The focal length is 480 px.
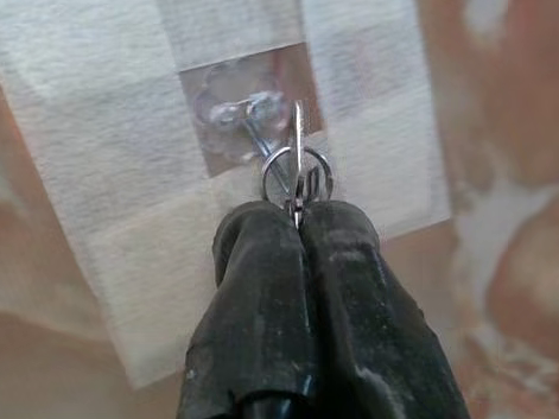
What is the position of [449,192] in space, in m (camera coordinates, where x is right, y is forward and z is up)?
(0.052, 0.150, 0.005)

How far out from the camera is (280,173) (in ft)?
0.40

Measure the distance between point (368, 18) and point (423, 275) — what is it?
0.256ft

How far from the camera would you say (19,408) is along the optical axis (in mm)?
107

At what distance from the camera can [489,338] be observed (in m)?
0.17

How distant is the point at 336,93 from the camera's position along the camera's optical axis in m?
0.13

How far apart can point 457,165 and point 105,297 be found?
10.9 centimetres

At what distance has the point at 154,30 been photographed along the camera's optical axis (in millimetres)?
105

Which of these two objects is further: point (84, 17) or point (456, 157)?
point (456, 157)

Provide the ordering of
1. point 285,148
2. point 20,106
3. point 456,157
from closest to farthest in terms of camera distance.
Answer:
1. point 20,106
2. point 285,148
3. point 456,157

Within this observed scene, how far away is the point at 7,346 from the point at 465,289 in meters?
0.14

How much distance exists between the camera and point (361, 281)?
67mm

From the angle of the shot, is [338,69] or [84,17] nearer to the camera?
[84,17]

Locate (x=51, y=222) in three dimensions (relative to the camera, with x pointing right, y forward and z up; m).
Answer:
(-0.050, 0.103, -0.003)

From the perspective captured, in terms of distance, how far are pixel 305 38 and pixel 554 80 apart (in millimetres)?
96

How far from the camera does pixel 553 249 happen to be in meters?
0.18

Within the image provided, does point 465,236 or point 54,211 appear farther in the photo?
point 465,236

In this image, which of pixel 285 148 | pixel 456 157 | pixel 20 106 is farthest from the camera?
pixel 456 157

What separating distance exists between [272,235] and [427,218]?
71 millimetres

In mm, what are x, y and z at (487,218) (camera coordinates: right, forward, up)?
(68, 159, -3)

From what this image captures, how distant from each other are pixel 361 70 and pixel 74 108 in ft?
0.24

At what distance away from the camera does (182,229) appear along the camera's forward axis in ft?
0.38

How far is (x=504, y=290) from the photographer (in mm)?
169
